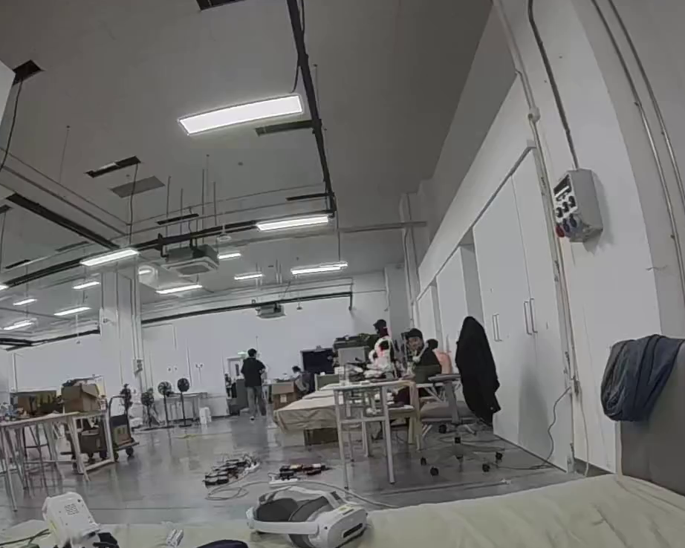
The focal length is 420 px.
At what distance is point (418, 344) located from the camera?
17.655ft

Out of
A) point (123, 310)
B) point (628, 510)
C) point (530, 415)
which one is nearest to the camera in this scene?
point (628, 510)

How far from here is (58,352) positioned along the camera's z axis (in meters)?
6.332

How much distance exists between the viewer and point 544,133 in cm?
268.9

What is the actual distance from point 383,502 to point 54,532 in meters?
2.175

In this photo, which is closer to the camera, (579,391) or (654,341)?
(654,341)

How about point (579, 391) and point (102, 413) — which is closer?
point (579, 391)

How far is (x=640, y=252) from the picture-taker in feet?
5.735

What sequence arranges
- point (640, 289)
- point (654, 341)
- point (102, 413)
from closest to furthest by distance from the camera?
point (654, 341)
point (640, 289)
point (102, 413)

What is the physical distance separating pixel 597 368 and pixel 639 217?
0.946 metres

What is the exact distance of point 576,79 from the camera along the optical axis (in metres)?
2.171

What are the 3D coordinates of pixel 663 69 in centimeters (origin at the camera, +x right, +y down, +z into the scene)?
(180.4, -137.8, 189.9)

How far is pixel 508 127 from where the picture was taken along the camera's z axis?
3.345 meters

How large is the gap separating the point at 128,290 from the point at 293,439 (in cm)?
386.4

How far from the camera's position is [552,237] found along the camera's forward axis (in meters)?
2.737

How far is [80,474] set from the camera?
4.116 meters

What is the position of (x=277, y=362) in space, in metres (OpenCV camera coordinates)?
(-0.999, 1.319, 6.287)

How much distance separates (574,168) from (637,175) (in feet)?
1.912

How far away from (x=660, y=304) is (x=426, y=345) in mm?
3747

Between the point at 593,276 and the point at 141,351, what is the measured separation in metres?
6.451

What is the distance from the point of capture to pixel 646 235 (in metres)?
1.695

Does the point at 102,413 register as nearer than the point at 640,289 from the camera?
No

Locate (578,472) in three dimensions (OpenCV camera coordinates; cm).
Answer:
(157.2, 124.6, 227.3)
